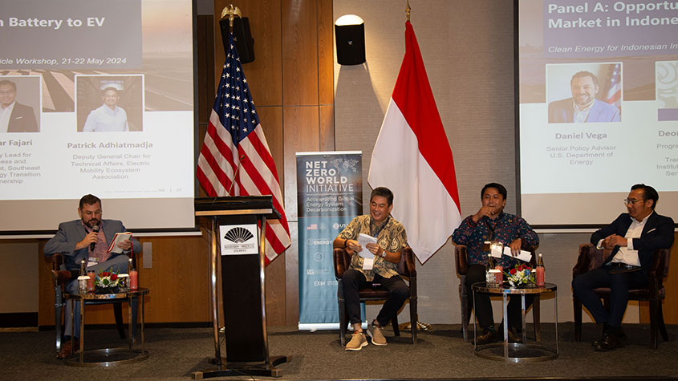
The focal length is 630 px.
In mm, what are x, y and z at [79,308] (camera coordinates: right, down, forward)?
(-1993, 907, 4840)

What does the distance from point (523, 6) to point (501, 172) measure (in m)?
1.56

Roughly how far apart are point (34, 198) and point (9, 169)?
336mm

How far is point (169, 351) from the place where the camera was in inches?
189

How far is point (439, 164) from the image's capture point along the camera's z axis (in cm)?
573

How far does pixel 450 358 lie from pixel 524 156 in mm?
2235

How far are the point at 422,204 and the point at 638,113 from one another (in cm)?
211

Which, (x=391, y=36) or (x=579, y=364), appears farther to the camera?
(x=391, y=36)

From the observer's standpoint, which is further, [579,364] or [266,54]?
[266,54]

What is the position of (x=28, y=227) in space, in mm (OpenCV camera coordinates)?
(-2752, 327, 5578)

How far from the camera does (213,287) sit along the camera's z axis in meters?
3.80

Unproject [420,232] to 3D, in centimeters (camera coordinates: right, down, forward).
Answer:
(75, 38, 573)

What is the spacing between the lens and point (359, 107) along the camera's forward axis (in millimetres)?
6121

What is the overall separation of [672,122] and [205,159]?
4209mm

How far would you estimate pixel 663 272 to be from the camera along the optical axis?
4723 millimetres

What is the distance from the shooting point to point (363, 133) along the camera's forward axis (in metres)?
6.10

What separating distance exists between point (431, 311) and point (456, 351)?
1.43 m

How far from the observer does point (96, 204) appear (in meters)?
5.07

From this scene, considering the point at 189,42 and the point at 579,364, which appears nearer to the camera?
the point at 579,364

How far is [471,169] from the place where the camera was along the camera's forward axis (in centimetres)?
603

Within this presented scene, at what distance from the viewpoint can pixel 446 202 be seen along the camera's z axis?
568 cm
